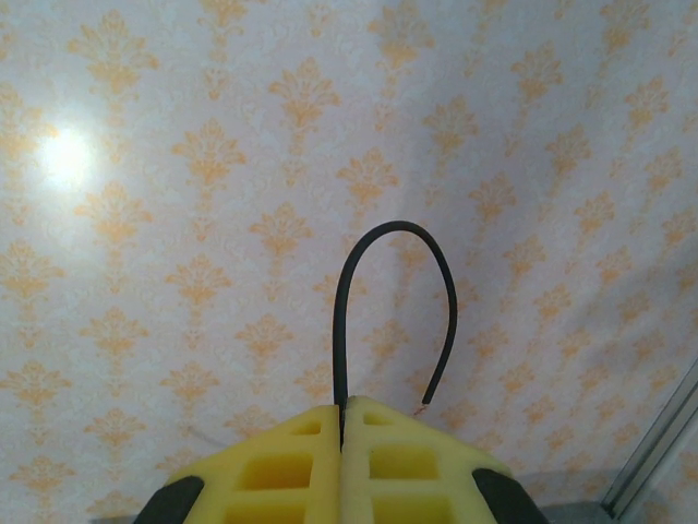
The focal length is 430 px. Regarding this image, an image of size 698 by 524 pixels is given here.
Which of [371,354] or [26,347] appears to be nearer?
[26,347]

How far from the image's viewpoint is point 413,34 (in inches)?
14.16

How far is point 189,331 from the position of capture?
42.8 centimetres

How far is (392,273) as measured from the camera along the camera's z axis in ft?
1.51

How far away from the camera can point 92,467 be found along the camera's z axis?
18.50 inches

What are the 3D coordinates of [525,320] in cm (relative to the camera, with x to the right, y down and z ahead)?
(23.2, 7.3, 54.6)

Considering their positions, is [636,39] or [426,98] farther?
[636,39]

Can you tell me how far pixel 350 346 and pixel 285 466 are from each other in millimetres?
423

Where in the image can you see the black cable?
[338,328]

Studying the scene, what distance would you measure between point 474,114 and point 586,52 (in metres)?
0.12

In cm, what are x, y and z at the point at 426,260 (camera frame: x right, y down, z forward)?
(9.0, -0.3, 46.5)

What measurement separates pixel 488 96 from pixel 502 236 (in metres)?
0.15

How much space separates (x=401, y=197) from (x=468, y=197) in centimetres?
7.4

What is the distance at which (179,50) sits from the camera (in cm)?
32.2

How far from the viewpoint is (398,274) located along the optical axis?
0.46 m

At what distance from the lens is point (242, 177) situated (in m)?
0.38

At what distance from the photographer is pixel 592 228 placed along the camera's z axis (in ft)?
1.66

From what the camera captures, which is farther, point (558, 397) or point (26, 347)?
point (558, 397)
